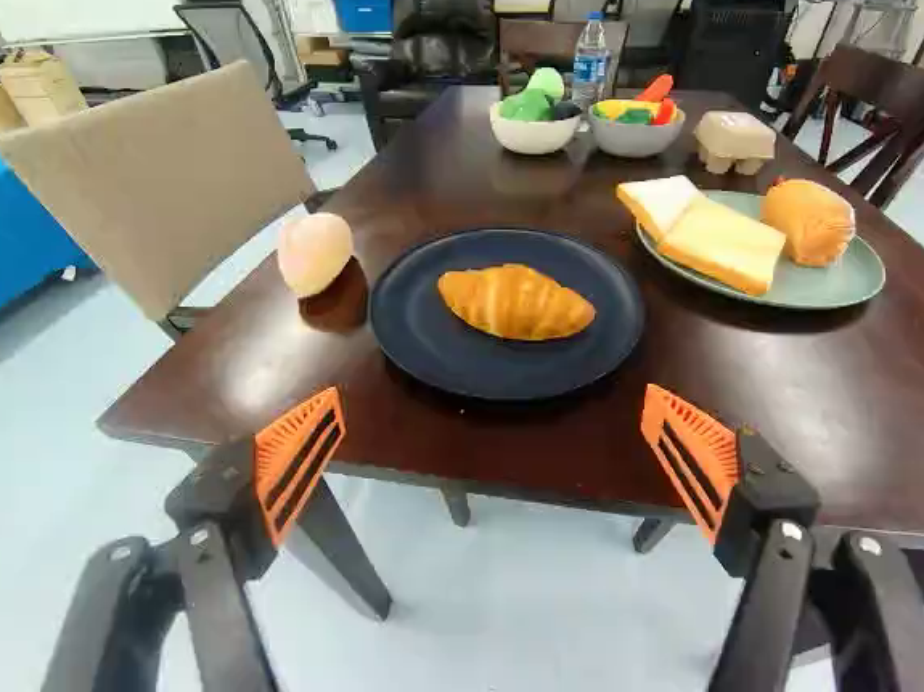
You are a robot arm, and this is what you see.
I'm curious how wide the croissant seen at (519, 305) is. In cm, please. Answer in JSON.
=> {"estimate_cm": 6.7}
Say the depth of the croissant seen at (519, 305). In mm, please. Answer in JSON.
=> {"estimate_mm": 319}
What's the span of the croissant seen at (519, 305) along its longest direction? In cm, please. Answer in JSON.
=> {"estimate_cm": 12.7}
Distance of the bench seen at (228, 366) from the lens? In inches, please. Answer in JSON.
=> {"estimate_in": 12.6}
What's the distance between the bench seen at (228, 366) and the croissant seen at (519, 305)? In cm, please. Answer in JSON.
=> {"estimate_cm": 24.8}
